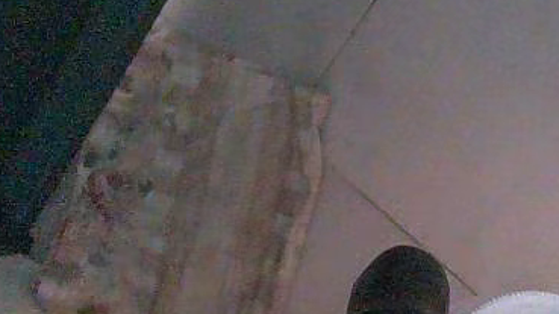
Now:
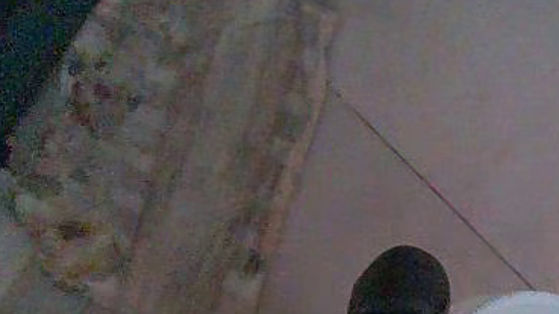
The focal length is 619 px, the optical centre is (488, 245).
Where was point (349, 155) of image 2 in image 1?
[348, 227]
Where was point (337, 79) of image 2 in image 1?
[332, 156]
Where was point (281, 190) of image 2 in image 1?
[285, 264]
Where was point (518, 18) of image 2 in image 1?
[501, 88]
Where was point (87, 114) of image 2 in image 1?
[102, 202]
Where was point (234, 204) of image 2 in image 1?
[241, 279]
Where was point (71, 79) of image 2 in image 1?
[87, 171]
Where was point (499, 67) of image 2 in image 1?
[486, 135]
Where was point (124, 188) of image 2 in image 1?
[139, 270]
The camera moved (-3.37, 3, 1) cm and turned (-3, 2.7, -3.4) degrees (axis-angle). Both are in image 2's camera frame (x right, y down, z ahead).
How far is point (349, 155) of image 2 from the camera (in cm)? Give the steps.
Same point in image 1: (348, 227)
Lens distortion: small
With the camera's turn undone = (348, 227) rotated by (3, -2.7, 3.4) degrees = (319, 185)
Parallax in x = 319 − 349 = -30 px
Pixels from centre = 319 − 488 = -169 px
Depth = (focal length × move right − pixels from centre × move ahead) / parallax = (619 × (-3.37) − (-169) × 1) / (-30) = (-2086.03 − (-169)) / (-30) = -1917.03 / (-30) = 63.9 cm
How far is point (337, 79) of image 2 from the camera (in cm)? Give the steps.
Same point in image 1: (332, 156)
Lens distortion: small
With the camera's turn undone = (332, 156) rotated by (3, -2.7, 3.4) degrees = (306, 111)
Parallax in y = 111 − 79 = 32 px
Pixels from centre = 111 − 245 = -134 px
Depth = (focal length × move down − pixels from centre × move ahead) / parallax = (619 × 3 − (-134) × 1) / 32 = (1857 − (-134)) / 32 = 1991 / 32 = 62.2 cm
